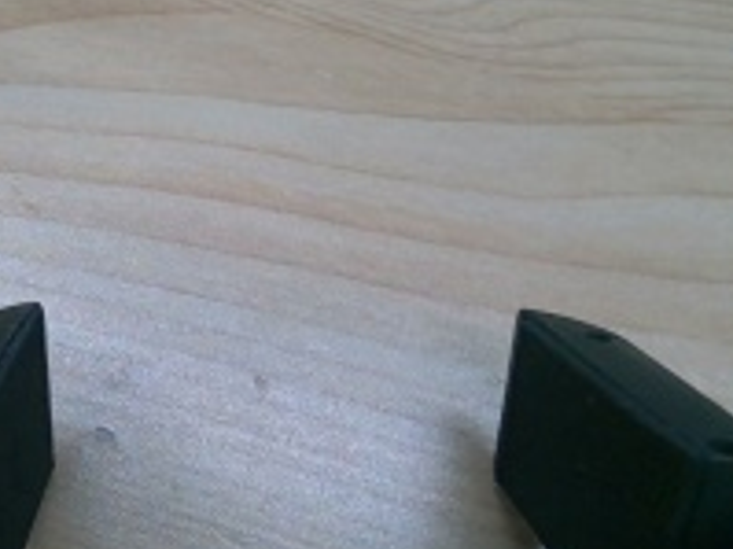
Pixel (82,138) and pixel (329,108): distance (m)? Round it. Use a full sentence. The segment joining pixel (82,138) and pixel (329,108) has a length of 0.04 m.
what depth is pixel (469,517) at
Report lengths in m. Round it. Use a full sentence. Pixel (469,517) lies at roughly 0.11 m from the camera.
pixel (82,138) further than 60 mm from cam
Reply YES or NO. YES
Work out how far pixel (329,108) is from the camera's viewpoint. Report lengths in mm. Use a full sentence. Pixel (329,108) sits 142 mm from the camera.
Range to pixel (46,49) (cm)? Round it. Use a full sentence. The z-distance from the camera to pixel (46,49) is 14 cm.
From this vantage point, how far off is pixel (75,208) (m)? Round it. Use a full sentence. The distance between the lens and pixel (75,208) is 0.12 m.
